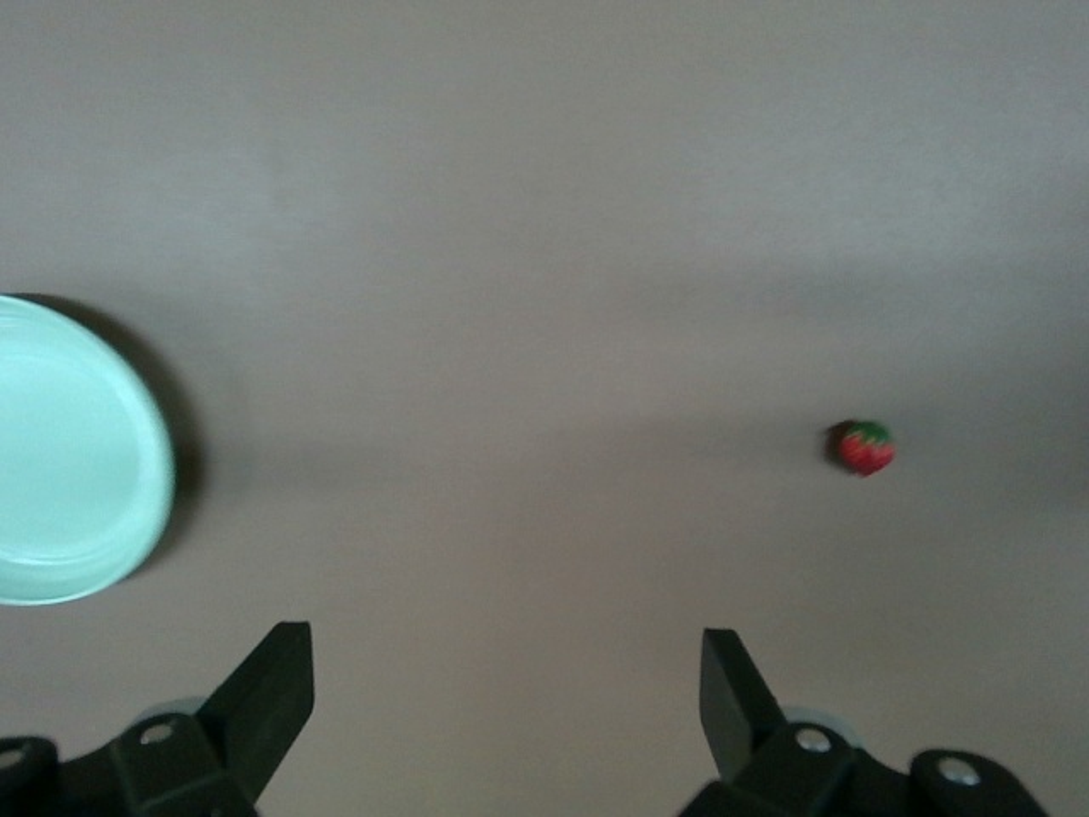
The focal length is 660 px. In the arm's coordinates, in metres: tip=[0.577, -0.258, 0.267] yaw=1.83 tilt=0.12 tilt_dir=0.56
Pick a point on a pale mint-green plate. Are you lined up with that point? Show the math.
Pale mint-green plate: at (85, 443)
Going straight down, the gripper lands at: (518, 426)
Offset right in the picture ~ -0.276 m
Offset up in the picture ~ -0.003 m
Picture right, in the arm's axes = (cos(yaw), sin(yaw)) = (cos(1.83), sin(1.83)) = (-0.256, 0.967)
Picture up, in the arm's axes = (-sin(yaw), cos(yaw)) = (-0.967, -0.256)
Move = offset right * picture right + offset up * picture up = -0.276 * (-0.256, 0.967) + (-0.003) * (-0.967, -0.256) = (0.074, -0.266) m
Goal = tip + move = (0.577, -0.258) + (0.074, -0.266) = (0.651, -0.524) m
Length of the move = sqrt(0.074**2 + (-0.266)**2) = 0.276 m
Lined up (within 0.02 m)? 0.276 >= 0.02, so no
